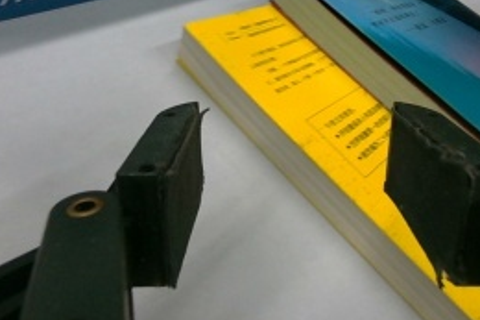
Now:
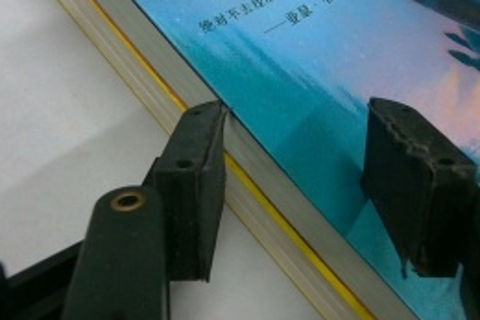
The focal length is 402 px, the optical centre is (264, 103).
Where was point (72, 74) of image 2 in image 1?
[218, 138]
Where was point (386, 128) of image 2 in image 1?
on the gripper
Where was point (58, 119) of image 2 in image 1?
[214, 171]
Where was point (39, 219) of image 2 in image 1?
[213, 244]
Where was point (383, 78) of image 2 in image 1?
hidden
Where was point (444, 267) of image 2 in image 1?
on the gripper
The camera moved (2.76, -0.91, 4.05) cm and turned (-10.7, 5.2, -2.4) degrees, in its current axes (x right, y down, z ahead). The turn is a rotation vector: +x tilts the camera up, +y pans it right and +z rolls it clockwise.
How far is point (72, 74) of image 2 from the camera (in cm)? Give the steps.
Match in image 1: (218, 138)
Lens distortion: small
Corrected for the turn = (218, 138) rotated by (10.7, -5.2, 2.4) degrees = (180, 60)
Shift in x = 180 - 72 = 108 px
Pixels from centre = 180 - 264 = -84 px
Depth = (focal length · move right - pixels from centre · move ahead) / shift = (402 · 2.76 - (-84) · 4.05) / 108 = (1109.52 - (-340.2)) / 108 = 1449.72 / 108 = 13.4 cm
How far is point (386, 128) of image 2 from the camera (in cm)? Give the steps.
Match in image 1: it moves with the camera, so can't triangulate
Depth ≈ 8.4 cm
